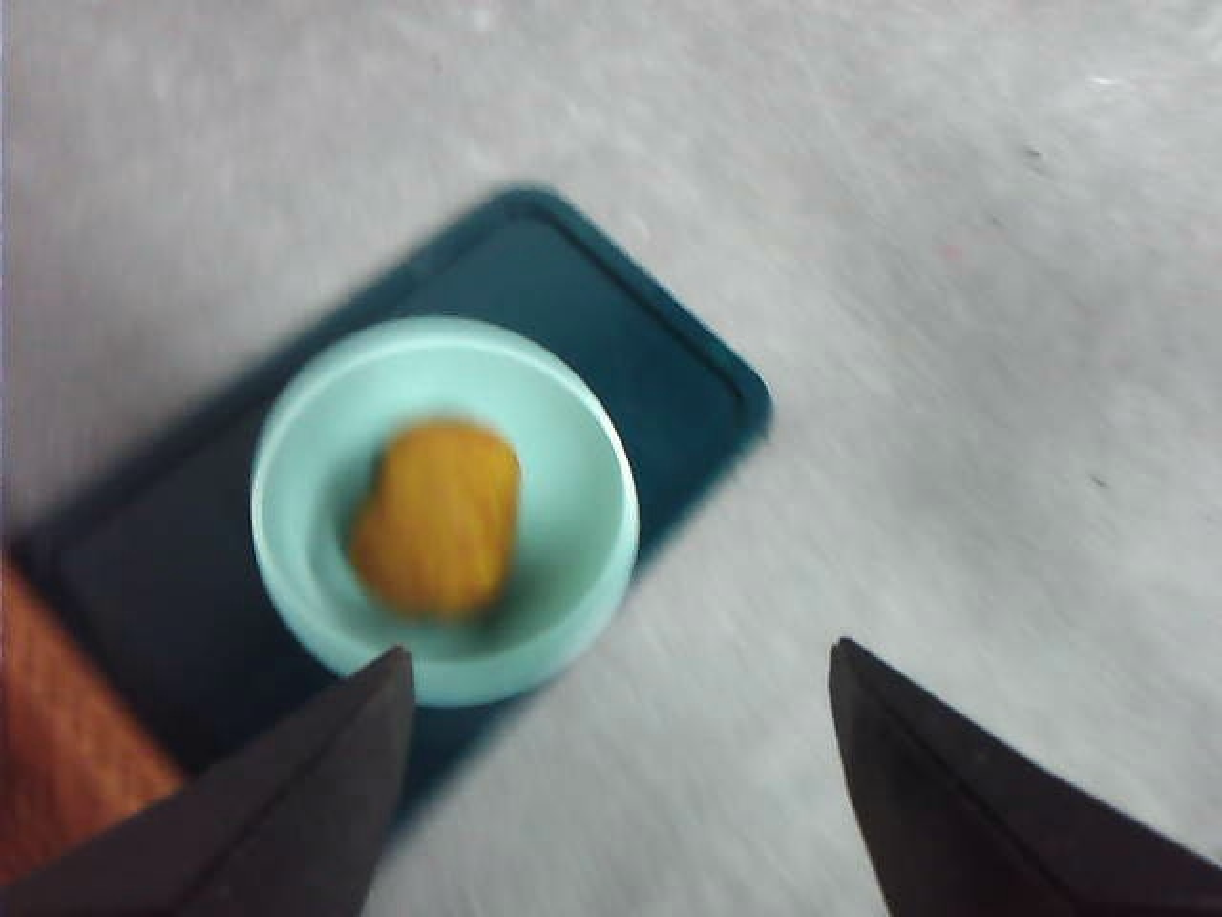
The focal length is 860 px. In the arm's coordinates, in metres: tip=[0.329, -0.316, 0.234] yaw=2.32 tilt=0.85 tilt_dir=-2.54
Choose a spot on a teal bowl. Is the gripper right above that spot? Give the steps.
Teal bowl: pixel (577, 480)
Spot straight below the gripper: (532, 814)
Error right in the image ≈ 0.009 m
Error up in the image ≈ 0.109 m
Image right, in the arm's axes = (cos(yaw), sin(yaw)) = (cos(2.32), sin(2.32)) = (-0.681, 0.732)
Image up, in the arm's axes = (-sin(yaw), cos(yaw)) = (-0.732, -0.681)
Move = error right × image right + error up × image up = 0.009 × (-0.681, 0.732) + 0.109 × (-0.732, -0.681) = (-0.086, -0.068) m
Target = tip + move = (0.329, -0.316) + (-0.086, -0.068) = (0.243, -0.384) m
Distance to move = √((-0.086)² + (-0.068)²) = 0.110 m
Lined up (within 0.02 m)? 0.110 ≥ 0.02, so no
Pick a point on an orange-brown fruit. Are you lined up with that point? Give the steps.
Orange-brown fruit: pixel (442, 518)
Spot straight below the gripper: (532, 814)
Error right in the image ≈ -0.038 m
Error up in the image ≈ 0.088 m
Image right, in the arm's axes = (cos(yaw), sin(yaw)) = (cos(2.32), sin(2.32)) = (-0.681, 0.732)
Image up, in the arm's axes = (-sin(yaw), cos(yaw)) = (-0.732, -0.681)
Move = error right × image right + error up × image up = -0.038 × (-0.681, 0.732) + 0.088 × (-0.732, -0.681) = (-0.039, -0.088) m
Target = tip + move = (0.329, -0.316) + (-0.039, -0.088) = (0.290, -0.404) m
Distance to move = √((-0.039)² + (-0.088)²) = 0.096 m
Lined up (within 0.02 m)? 0.096 ≥ 0.02, so no
